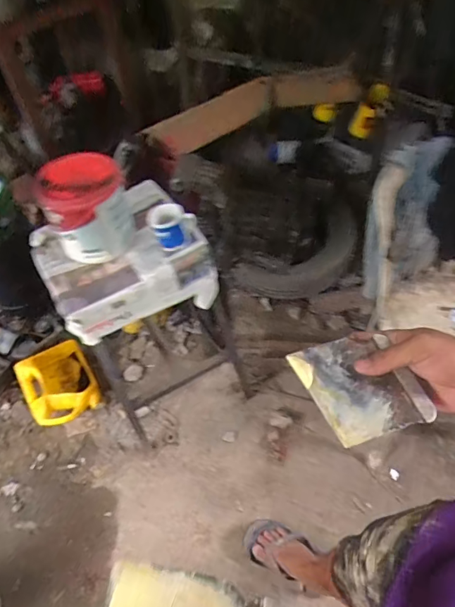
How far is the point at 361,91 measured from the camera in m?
1.428

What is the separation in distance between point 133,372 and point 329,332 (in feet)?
2.584

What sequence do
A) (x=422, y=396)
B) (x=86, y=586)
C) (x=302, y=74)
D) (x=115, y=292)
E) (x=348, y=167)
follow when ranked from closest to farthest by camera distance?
(x=422, y=396) → (x=115, y=292) → (x=86, y=586) → (x=302, y=74) → (x=348, y=167)

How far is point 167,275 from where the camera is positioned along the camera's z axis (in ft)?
3.219

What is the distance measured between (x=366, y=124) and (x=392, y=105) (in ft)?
0.459

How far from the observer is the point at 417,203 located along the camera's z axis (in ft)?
3.621

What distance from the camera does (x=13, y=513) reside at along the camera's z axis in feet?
4.532

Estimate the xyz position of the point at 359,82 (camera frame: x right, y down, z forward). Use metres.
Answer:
(0.426, -0.712, 1.383)

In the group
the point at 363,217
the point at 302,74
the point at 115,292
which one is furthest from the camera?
the point at 363,217

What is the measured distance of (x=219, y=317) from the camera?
5.770 ft

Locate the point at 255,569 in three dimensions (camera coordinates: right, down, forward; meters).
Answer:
(0.080, 0.764, 1.245)

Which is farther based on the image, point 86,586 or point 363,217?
point 363,217

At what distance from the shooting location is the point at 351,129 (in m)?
1.682

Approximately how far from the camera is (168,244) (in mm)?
1012

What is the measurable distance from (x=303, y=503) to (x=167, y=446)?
47.8cm

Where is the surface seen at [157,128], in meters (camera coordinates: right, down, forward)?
(-0.326, -0.813, 2.002)

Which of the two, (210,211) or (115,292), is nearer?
(115,292)

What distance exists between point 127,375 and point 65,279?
0.747 meters

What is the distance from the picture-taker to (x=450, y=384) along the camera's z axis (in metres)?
0.408

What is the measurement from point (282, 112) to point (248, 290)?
0.785 m

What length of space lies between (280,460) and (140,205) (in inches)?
36.07

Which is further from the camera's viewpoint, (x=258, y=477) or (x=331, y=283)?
(x=331, y=283)

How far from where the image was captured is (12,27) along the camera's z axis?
1695 millimetres
